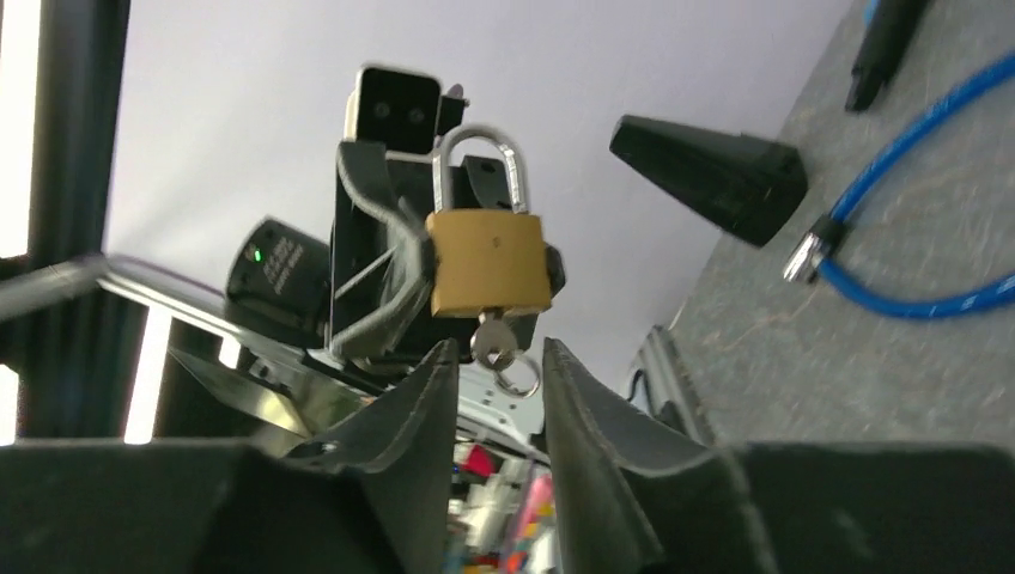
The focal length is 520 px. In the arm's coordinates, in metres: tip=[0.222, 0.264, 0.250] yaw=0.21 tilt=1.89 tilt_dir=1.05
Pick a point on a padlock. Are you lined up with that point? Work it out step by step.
Padlock: at (487, 239)
Spot straight below the gripper: (501, 348)
Error right in the picture ≈ 0.026 m (measured parallel to the ground, though from here the point appears left of the landing spot)
Error up in the picture ≈ 0.011 m
Picture right, in the arm's axes = (cos(yaw), sin(yaw)) = (cos(0.21), sin(0.21)) = (0.978, 0.208)
Picture up, in the arm's axes = (-sin(yaw), cos(yaw)) = (-0.208, 0.978)
Move = error right × picture right + error up × picture up = 0.026 × (0.978, 0.208) + 0.011 × (-0.208, 0.978) = (0.023, 0.016) m
Goal = tip + move = (0.222, 0.264) + (0.023, 0.016) = (0.245, 0.280) m
Length of the move = √(0.023² + 0.016²) = 0.028 m
Lined up (within 0.02 m)? 0.028 ≥ 0.02, so no
